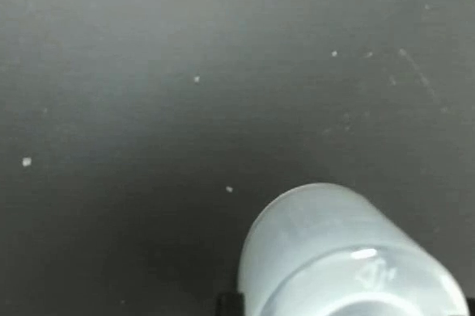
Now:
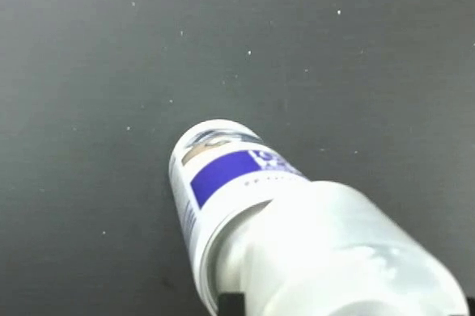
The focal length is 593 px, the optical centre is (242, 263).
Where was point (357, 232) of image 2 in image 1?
moved
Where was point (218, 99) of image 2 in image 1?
out of view
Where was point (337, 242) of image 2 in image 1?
moved
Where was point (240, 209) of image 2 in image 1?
out of view
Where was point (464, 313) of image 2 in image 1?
on the gripper
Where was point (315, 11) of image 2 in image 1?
out of view
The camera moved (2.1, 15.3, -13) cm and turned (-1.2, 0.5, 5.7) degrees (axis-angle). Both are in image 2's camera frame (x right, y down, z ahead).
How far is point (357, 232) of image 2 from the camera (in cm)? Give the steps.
Same point in image 1: it moved, so can't triangulate
Depth by eye ≈ 15.8 cm
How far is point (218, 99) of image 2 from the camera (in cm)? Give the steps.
Same point in image 1: out of view, so can't triangulate
Depth by eye ≈ 34.8 cm
